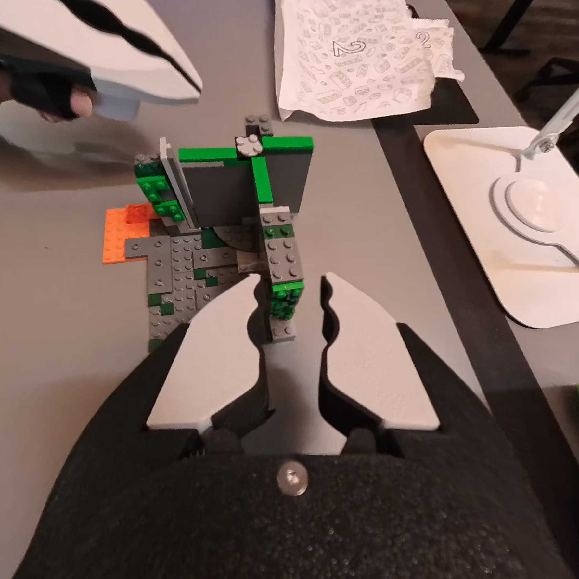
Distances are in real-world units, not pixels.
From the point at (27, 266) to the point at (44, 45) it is 14 centimetres.
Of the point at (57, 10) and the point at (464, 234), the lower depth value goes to the point at (57, 10).
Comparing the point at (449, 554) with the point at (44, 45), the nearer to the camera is the point at (449, 554).
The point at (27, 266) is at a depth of 19 centimetres.
